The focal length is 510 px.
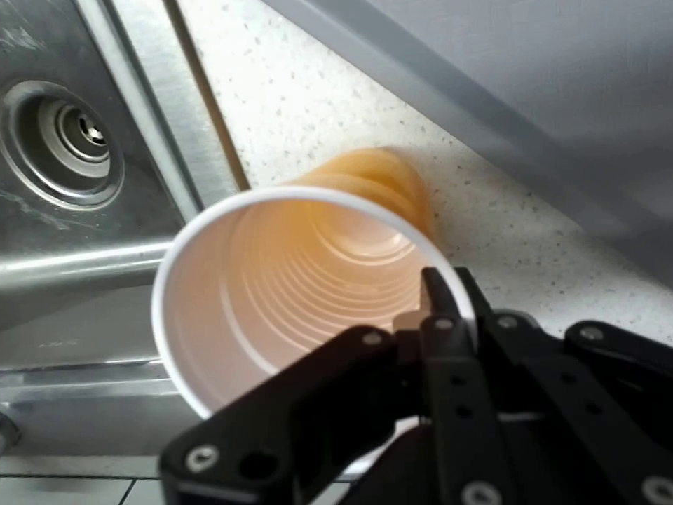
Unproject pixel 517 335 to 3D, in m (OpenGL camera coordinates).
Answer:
(0.043, -0.020, -0.121)

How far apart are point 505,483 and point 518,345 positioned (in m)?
0.049

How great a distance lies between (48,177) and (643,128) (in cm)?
47.4

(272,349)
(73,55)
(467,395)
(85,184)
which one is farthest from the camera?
(85,184)

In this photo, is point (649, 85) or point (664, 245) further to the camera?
point (664, 245)

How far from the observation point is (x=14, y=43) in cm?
39.6

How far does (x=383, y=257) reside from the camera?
251 millimetres

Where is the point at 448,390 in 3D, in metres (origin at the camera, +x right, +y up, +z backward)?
(0.021, -0.025, -0.094)

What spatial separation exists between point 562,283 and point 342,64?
0.156 meters

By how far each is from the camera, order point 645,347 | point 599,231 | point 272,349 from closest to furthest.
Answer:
point 645,347, point 272,349, point 599,231

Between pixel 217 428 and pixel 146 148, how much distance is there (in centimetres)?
21.4

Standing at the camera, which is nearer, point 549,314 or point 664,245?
point 664,245

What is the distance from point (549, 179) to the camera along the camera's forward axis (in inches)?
8.51

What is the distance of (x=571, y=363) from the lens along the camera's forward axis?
0.329 feet

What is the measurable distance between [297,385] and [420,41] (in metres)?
0.160

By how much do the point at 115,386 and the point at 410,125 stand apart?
0.970 ft

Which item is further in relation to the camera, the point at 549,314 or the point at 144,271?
the point at 144,271

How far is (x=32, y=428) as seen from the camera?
1.456 feet

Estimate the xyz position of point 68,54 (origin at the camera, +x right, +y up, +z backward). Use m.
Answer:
(-0.202, 0.150, -0.392)

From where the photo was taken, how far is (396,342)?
12.3 centimetres

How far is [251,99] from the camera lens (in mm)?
242

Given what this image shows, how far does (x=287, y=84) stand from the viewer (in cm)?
23.4

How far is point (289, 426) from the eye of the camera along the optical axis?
9.5cm
